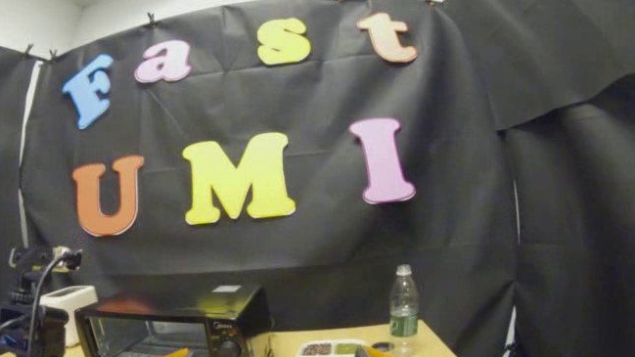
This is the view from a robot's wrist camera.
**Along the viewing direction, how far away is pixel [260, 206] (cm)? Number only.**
95.0

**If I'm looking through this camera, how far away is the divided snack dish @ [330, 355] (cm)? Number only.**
56.6

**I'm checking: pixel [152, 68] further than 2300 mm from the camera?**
Nope

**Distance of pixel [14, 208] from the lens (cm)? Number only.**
78.5

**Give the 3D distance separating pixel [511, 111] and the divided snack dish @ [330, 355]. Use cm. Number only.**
100.7

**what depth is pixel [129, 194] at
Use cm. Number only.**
92.6

